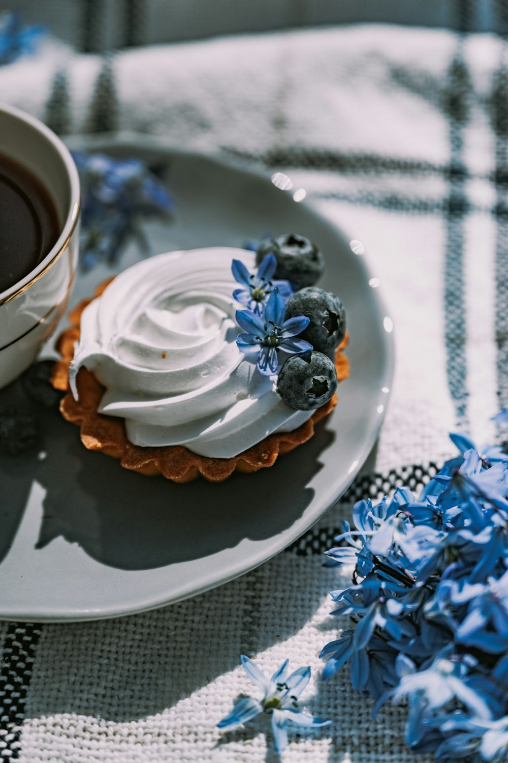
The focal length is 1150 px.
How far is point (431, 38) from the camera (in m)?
0.392
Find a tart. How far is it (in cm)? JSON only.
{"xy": [175, 373], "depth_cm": 27.7}
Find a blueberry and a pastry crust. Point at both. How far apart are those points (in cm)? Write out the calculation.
Blueberry: at (293, 259), depth ≈ 28.9 cm
Pastry crust: at (167, 455), depth ≈ 28.0 cm
Difference across the image ≈ 5.8 cm
Depth difference = 28.9 - 28.0 = 0.9 cm
Distance = √(difference across the image² + depth difference²) = √(5.8² + 0.9²) = 5.9 cm
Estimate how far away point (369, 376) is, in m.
0.300
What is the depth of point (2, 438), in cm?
29.1
